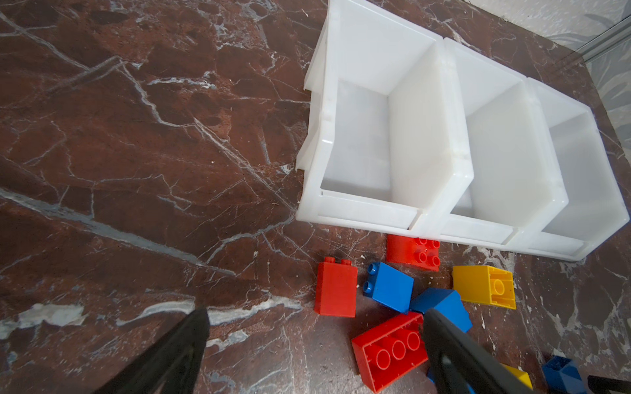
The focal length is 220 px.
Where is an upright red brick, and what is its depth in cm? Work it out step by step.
Pixel: (336, 290)
Edges: (316, 285), (357, 288)
Size in pixels = √((357 - 316)² + (288 - 285)²) = 41 px
Physical size ≈ 3.6 cm
Depth = focal length · physical size / size in pixels = 220 · 3.6 / 41 = 19.3 cm
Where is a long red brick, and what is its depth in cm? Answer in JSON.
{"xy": [388, 351], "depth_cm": 18.4}
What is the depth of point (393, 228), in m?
0.200
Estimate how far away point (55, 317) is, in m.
0.140
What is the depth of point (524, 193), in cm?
22.8
